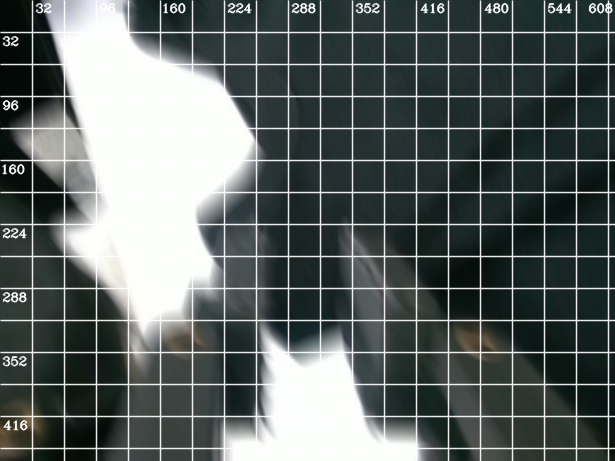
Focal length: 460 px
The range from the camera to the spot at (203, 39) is 22.6 cm.
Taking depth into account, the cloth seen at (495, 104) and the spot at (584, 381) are 7.0 cm apart.
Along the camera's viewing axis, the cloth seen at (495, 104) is 12.6 cm out.
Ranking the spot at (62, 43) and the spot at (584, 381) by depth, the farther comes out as the spot at (62, 43).
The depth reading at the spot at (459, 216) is 11.5 cm.
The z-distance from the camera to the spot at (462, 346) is 6.8 cm.
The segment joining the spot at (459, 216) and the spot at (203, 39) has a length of 17.0 cm.
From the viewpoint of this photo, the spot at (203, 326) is 6.9 cm away.
